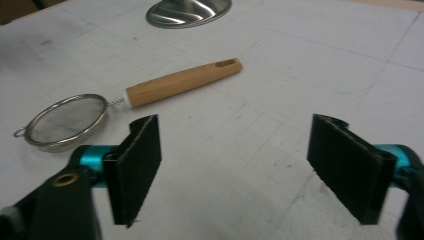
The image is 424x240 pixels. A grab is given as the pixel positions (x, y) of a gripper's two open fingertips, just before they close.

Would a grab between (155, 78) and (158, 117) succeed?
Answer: Yes

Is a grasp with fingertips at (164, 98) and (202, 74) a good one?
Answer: No

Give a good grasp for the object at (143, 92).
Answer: [[199, 64], [224, 91]]

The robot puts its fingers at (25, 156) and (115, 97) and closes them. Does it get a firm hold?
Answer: Yes

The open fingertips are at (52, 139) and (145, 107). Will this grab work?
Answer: No

